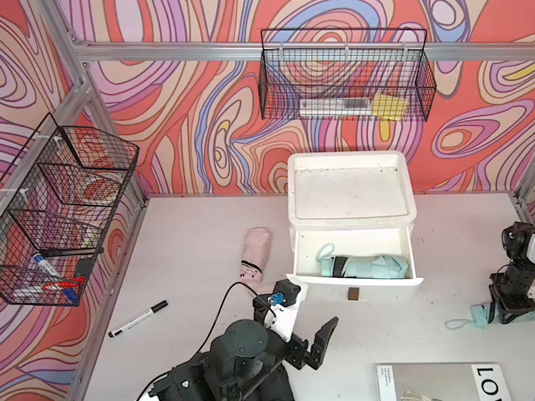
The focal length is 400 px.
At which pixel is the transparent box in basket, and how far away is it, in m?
(312, 107), 0.834 m
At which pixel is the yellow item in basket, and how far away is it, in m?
(386, 105), 0.924 m
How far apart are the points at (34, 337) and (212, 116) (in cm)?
65.2
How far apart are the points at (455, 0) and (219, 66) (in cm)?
55.0
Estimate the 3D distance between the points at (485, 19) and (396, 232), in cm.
50.7
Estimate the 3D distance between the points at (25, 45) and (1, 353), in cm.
58.5
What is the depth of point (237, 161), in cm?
117.8
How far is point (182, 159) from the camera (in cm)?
117.0
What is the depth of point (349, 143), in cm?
113.7
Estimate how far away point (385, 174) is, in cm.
93.8
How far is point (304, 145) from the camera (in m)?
1.14
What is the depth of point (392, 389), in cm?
81.8
